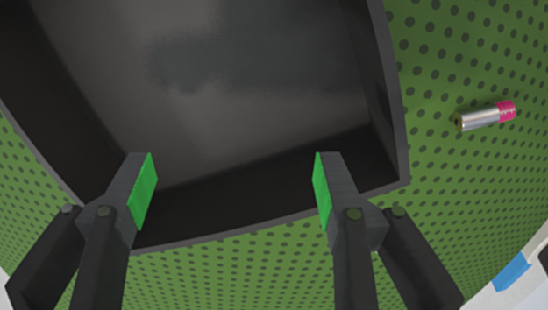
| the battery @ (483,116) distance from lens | 6.6 inches |
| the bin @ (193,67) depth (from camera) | 6.0 inches |
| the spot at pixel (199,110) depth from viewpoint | 6.6 inches |
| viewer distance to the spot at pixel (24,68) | 4.7 inches |
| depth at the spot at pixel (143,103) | 6.4 inches |
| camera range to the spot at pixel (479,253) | 12.1 inches |
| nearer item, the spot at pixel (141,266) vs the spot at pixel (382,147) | the spot at pixel (382,147) |
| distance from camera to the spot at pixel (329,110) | 6.8 inches |
